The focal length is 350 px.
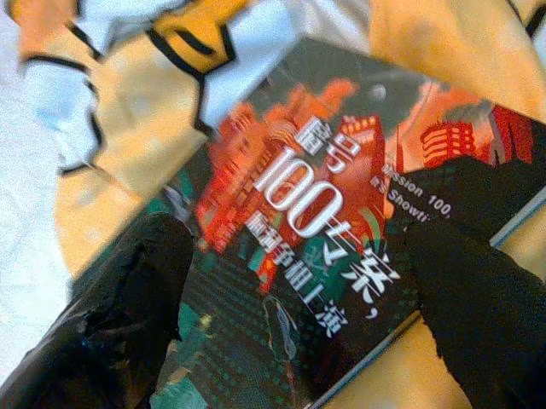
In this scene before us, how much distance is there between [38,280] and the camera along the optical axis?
0.883 feet

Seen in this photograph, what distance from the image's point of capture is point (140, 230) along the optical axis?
82mm

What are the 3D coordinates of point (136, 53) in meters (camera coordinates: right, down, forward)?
(-0.079, -0.088, 0.205)

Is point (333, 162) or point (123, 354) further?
point (333, 162)

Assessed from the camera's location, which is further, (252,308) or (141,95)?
(141,95)

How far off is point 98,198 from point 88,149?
2.9cm

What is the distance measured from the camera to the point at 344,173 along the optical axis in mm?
125

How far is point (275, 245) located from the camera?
0.131 meters

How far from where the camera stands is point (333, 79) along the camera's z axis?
14.8 cm

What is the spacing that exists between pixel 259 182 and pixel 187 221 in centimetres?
4.3

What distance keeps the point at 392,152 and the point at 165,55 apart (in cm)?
14.9

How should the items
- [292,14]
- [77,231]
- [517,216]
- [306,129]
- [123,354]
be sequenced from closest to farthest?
[123,354] → [517,216] → [306,129] → [292,14] → [77,231]

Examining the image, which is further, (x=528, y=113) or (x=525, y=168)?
(x=528, y=113)

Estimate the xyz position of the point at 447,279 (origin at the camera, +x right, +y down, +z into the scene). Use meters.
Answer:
(0.042, 0.018, 0.082)

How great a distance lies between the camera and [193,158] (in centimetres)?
18.7

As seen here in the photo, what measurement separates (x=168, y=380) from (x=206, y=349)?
0.021m

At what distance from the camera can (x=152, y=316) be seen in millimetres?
69

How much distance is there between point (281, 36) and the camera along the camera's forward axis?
181 mm

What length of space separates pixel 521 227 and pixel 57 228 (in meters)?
0.240

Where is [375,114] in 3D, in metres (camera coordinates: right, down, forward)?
(0.039, -0.032, 0.127)

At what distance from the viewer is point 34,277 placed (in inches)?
10.79

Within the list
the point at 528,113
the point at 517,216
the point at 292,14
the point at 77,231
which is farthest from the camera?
the point at 77,231

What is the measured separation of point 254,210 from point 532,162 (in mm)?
94
